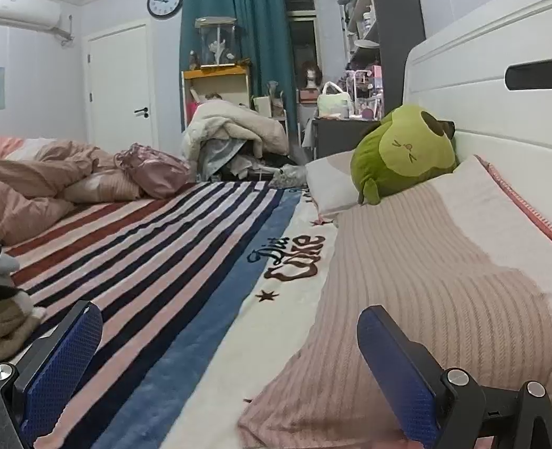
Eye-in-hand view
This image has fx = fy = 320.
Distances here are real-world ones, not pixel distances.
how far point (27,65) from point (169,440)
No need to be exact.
That's roughly 136 inches.
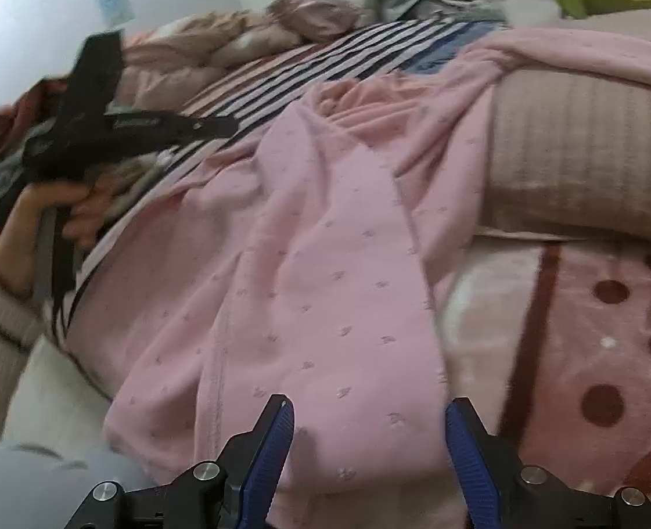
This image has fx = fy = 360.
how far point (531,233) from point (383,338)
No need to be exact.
That's roughly 4 inches.
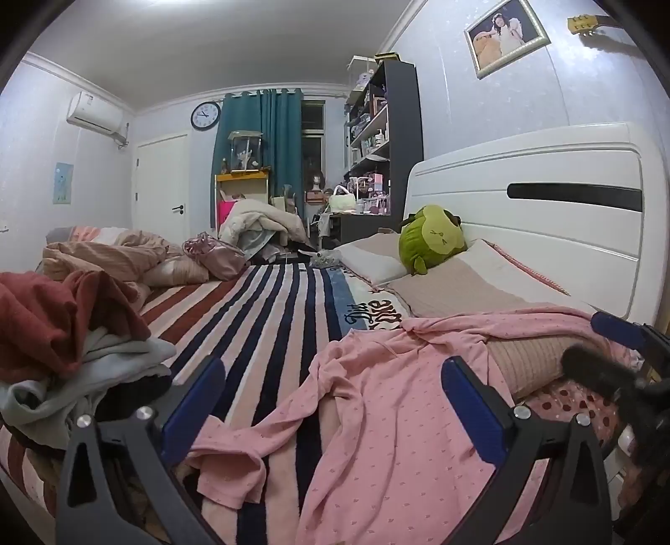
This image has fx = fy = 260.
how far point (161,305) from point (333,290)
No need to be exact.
That's roughly 26 inches.
